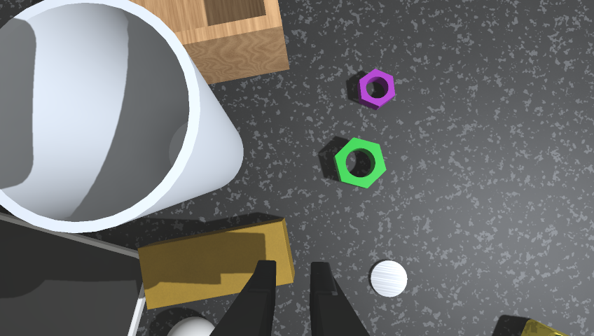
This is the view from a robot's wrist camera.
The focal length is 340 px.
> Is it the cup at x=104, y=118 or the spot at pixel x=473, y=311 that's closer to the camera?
cup at x=104, y=118
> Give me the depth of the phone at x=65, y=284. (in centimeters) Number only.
19.8
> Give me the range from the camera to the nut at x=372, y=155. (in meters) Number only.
0.192
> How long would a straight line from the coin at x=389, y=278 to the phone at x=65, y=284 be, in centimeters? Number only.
18.7
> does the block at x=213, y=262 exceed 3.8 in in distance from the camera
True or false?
true
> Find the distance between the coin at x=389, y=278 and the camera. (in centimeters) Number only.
19.8
